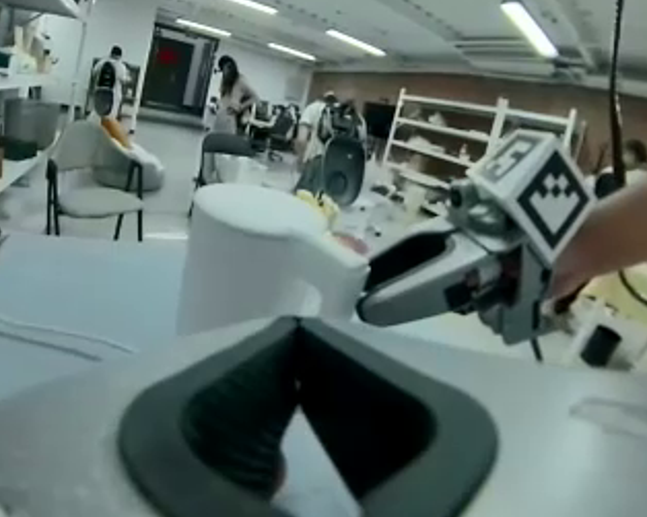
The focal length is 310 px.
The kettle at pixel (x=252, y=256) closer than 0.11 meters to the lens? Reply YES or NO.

NO

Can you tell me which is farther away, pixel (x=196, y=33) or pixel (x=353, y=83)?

pixel (x=353, y=83)

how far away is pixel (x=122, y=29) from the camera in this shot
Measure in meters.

3.54

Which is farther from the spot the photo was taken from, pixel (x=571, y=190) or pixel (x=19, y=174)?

pixel (x=19, y=174)

